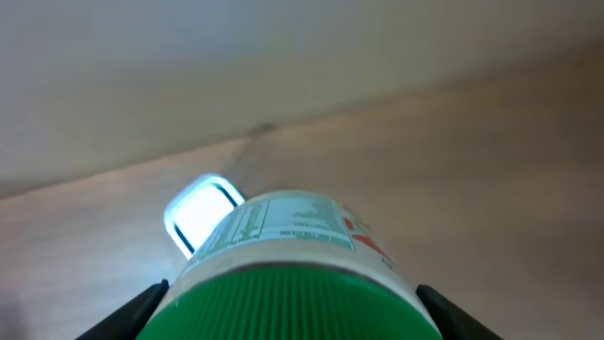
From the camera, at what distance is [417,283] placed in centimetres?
35.7

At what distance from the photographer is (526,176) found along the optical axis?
36.8 cm

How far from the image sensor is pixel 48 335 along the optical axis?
0.462m

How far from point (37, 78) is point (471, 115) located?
502 mm

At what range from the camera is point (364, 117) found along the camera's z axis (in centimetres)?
45.5

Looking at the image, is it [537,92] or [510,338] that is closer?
[510,338]

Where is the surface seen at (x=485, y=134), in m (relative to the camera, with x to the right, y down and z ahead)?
(0.212, -0.041, 0.399)

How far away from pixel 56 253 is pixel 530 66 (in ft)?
2.351

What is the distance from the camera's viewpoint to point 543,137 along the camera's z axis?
1.244ft

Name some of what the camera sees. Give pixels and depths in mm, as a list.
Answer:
- desk [464, 166]: 391 mm
- scanner [203, 211]: 370 mm
- green-capped bottle [287, 227]: 79 mm

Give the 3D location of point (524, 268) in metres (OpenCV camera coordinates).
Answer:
(0.217, 0.097, 0.335)

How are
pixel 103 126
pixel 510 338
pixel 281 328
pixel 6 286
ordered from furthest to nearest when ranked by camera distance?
pixel 6 286 → pixel 103 126 → pixel 510 338 → pixel 281 328

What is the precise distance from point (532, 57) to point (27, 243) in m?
0.785

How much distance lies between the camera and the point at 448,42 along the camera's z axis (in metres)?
0.381

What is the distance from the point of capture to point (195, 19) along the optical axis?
1.064 feet

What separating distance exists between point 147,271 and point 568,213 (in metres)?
0.500

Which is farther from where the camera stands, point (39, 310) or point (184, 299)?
point (39, 310)

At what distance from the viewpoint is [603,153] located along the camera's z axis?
356 millimetres
